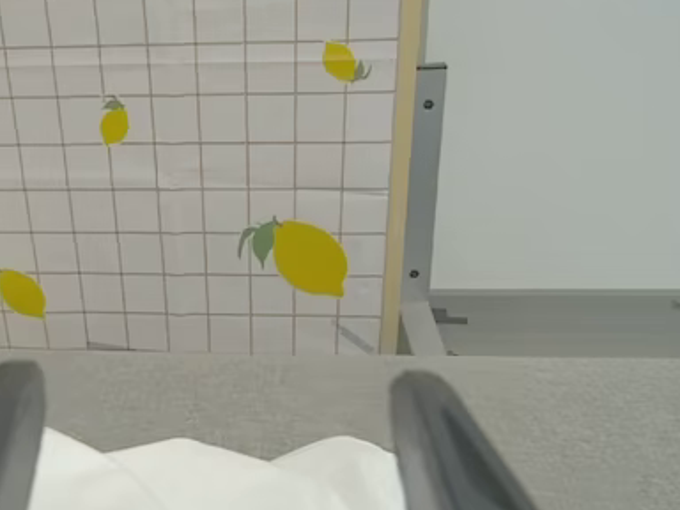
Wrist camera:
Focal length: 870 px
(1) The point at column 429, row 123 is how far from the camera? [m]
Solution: 1.102
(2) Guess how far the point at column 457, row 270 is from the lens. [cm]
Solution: 121.1
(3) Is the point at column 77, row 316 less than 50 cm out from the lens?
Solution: Nope.
